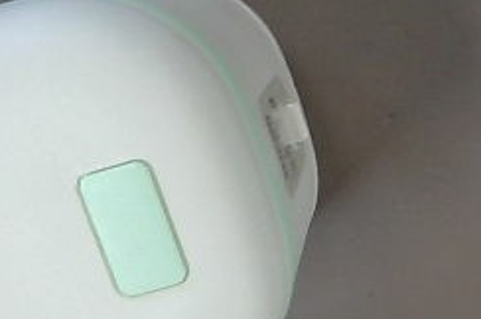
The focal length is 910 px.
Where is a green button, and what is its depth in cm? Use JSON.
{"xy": [125, 207], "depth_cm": 29.8}
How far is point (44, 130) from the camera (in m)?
0.295
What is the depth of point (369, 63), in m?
0.467
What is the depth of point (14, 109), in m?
0.295
